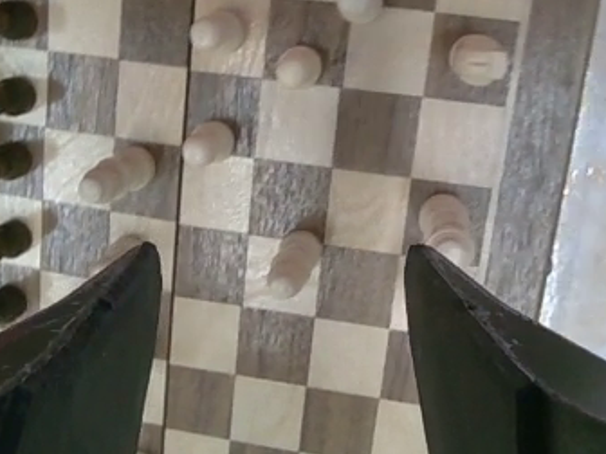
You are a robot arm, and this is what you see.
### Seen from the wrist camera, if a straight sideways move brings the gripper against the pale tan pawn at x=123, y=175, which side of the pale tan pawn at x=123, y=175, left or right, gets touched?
right

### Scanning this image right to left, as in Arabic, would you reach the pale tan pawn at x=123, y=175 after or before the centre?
after

